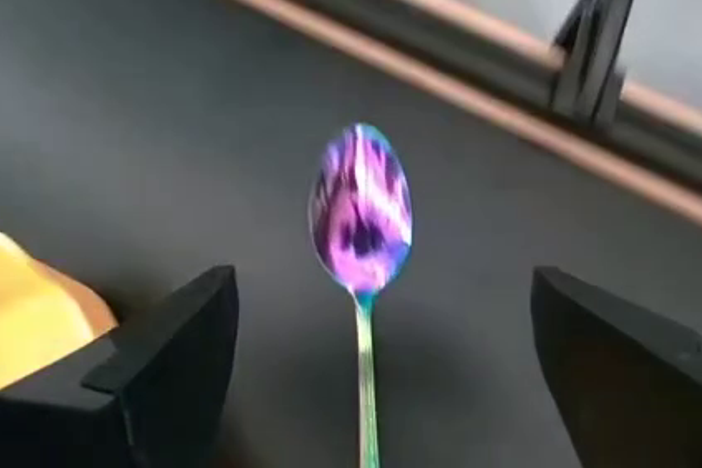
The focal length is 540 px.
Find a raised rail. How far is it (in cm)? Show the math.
Position in the image: (697, 160)
Edge pixels: (462, 107), (501, 23)
Apparent size = √((501 - 462)² + (107 - 23)²) = 93 px
True size ≈ 3.9 cm
Distance = focal length × true size / apparent size = 540 × 3.9 / 93 = 22.6 cm
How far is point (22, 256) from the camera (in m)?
0.17
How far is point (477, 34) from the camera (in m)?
0.23
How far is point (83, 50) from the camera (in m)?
0.26
